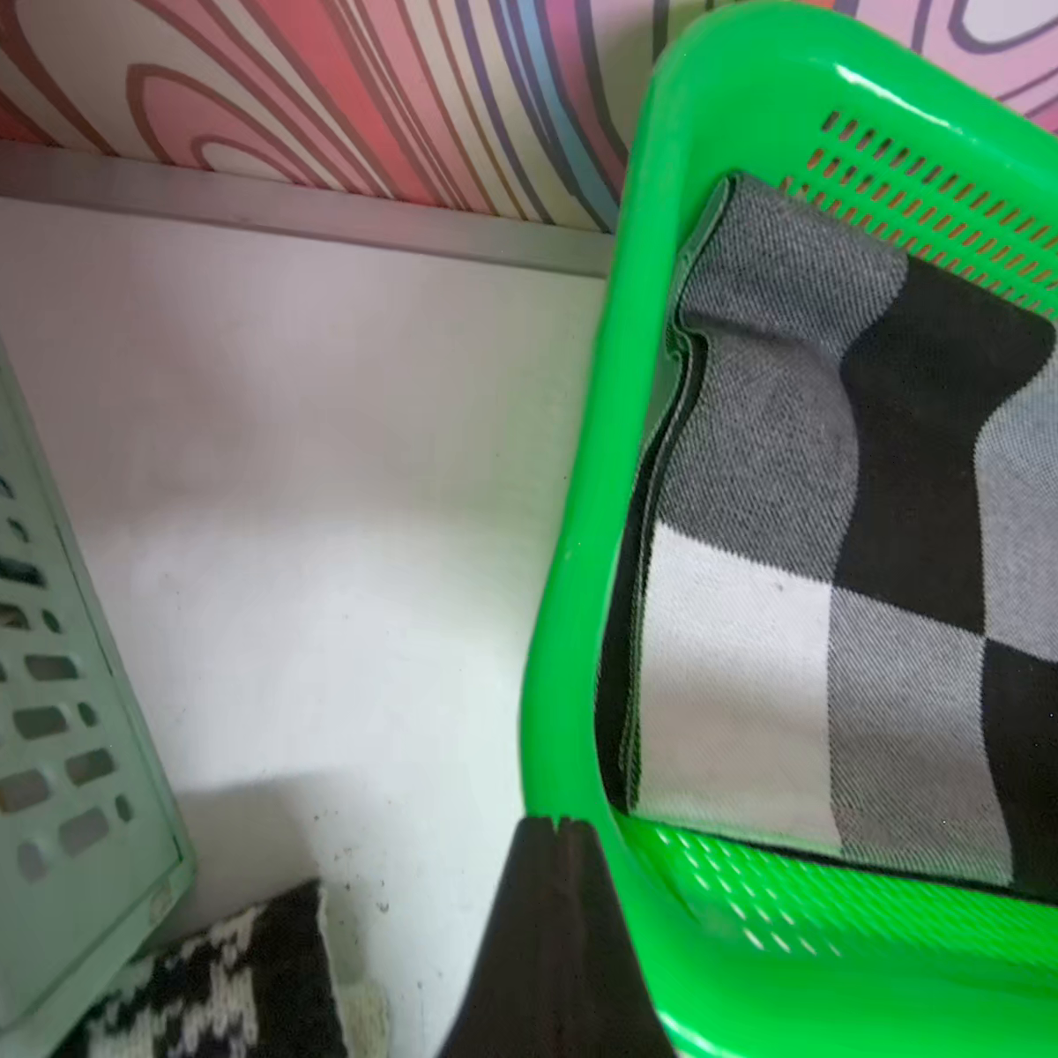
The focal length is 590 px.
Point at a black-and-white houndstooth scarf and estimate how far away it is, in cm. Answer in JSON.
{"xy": [955, 614], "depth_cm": 23.1}
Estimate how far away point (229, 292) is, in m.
0.211
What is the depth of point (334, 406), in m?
0.213
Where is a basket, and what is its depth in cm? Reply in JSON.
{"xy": [967, 192], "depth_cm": 19.9}
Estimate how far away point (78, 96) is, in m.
0.203
